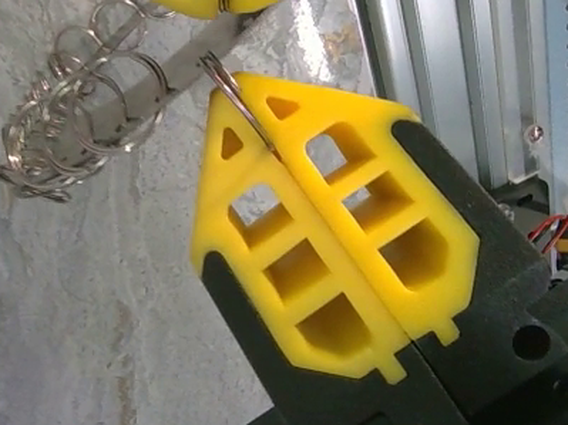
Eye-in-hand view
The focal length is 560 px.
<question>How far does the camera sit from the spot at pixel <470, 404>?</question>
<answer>From the lens, the spot at pixel <470, 404> is about 10.1 centimeters away.</answer>
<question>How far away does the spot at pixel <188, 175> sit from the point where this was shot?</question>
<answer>The spot at pixel <188, 175> lies at roughly 27.1 centimeters from the camera.</answer>
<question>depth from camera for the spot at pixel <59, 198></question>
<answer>The depth at the spot at pixel <59, 198> is 25.2 centimeters.</answer>
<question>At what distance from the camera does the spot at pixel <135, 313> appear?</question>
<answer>The spot at pixel <135, 313> has a depth from the camera of 29.9 centimeters.</answer>
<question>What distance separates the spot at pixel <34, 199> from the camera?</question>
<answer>The camera is separated from the spot at pixel <34, 199> by 24.8 centimeters.</answer>
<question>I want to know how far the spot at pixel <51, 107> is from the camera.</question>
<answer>Seen from the camera, the spot at pixel <51, 107> lies at a depth of 23.1 centimeters.</answer>
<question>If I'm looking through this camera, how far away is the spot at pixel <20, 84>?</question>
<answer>Along the camera's viewing axis, the spot at pixel <20, 84> is 22.3 centimeters out.</answer>
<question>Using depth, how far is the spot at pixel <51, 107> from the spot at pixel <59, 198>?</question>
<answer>In the real scene, the spot at pixel <51, 107> and the spot at pixel <59, 198> are separated by 4.5 centimeters, point to point.</answer>
